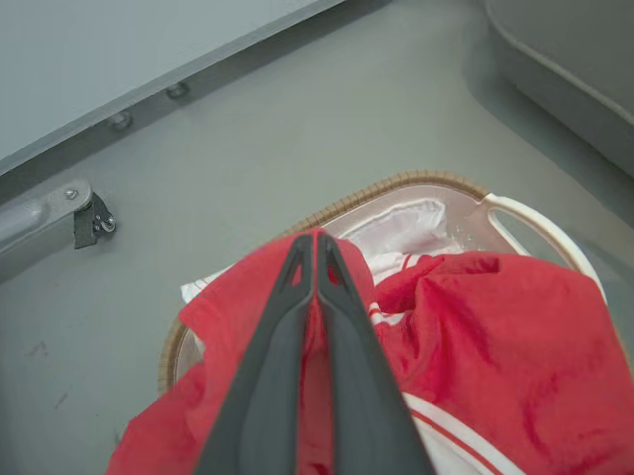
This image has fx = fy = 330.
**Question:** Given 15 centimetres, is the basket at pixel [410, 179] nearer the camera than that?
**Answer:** Nope.

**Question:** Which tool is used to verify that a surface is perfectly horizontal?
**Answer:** A spirit level.

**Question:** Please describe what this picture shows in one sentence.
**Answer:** A dark two-fingered gripper is positioned above a basket of red and white fabric that rests on a grey-green surface.

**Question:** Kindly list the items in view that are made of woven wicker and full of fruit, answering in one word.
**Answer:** None.

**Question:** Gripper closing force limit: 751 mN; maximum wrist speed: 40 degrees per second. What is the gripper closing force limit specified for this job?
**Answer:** The gripper closing force limit is 751 mN.

